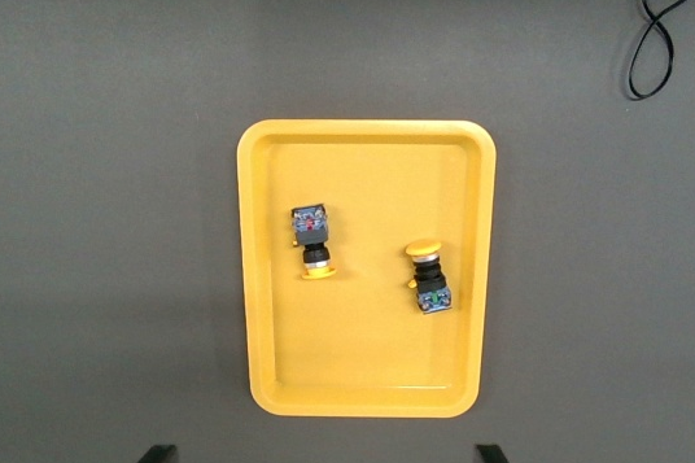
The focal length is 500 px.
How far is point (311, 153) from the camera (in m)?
0.54
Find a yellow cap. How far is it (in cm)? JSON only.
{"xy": [425, 245], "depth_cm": 53.6}
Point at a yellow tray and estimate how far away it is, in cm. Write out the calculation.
Position in the image: (341, 345)
Edges: (366, 121), (366, 415)
Size in the image = 415 - 121 = 294 px
Physical size: about 33.1 cm
Distance from the camera = focal length * physical size / size in the image = 500 * 33.1 / 294 = 56.3 cm
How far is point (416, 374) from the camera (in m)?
0.60
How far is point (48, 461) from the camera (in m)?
0.65
